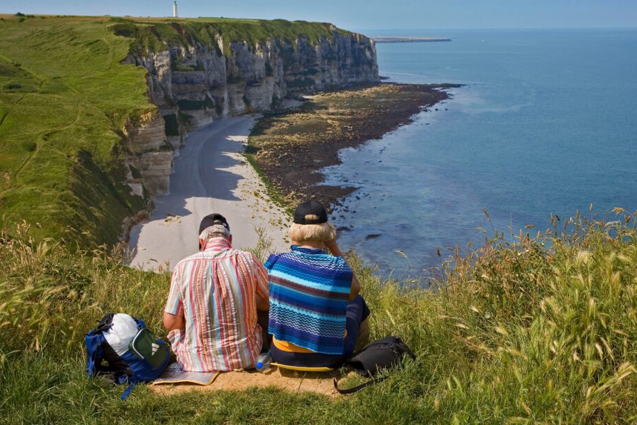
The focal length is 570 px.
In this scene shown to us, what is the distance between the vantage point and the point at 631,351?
4191 mm

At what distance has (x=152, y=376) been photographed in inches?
218

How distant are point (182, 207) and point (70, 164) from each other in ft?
27.2

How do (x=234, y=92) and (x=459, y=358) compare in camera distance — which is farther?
(x=234, y=92)

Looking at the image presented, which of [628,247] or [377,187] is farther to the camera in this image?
[377,187]

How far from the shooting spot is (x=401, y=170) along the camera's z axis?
54.7 m

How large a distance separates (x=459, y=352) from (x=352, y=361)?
101cm

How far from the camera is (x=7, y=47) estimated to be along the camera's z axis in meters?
62.9

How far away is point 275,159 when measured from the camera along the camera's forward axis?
56198mm

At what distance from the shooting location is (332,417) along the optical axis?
14.6 feet

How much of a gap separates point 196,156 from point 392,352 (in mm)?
50605

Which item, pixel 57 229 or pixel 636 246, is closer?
pixel 636 246

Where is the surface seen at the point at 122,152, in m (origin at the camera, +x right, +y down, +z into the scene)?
(-13.33, -4.09, 38.46)

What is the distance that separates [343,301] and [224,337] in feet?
4.25

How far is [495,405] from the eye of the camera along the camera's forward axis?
13.5 feet

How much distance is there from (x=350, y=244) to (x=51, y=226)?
56.7 feet

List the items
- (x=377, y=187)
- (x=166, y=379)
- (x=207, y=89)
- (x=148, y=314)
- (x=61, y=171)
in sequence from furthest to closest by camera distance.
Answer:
(x=207, y=89) > (x=377, y=187) > (x=61, y=171) > (x=148, y=314) > (x=166, y=379)

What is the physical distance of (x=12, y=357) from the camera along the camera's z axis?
539cm

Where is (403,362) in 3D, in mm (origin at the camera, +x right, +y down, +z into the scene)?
(767, 1348, 5120)

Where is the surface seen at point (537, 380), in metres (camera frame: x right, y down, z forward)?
(1.59, 1.22, 4.13)

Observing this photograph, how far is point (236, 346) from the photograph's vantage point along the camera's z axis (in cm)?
573

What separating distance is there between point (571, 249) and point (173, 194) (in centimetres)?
3933

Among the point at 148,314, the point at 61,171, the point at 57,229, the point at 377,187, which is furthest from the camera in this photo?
the point at 377,187
